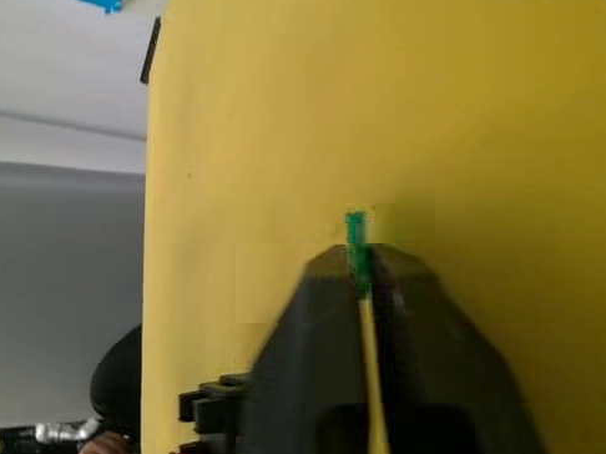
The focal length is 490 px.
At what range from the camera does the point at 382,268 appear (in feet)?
0.283

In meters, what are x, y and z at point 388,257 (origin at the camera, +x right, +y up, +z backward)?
(0.015, -0.005, -0.088)

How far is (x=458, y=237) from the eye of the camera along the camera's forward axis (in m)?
0.083

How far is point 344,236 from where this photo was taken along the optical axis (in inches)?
4.48

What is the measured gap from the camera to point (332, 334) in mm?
67

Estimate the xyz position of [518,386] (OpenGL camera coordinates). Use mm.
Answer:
(28, -21, -63)

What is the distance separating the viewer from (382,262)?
0.285ft

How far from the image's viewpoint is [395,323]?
7.3 cm

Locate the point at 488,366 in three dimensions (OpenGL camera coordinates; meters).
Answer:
(0.025, -0.019, -0.065)

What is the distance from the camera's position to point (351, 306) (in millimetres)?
71

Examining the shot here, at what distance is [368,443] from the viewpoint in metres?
0.063

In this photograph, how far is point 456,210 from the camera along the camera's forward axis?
84mm
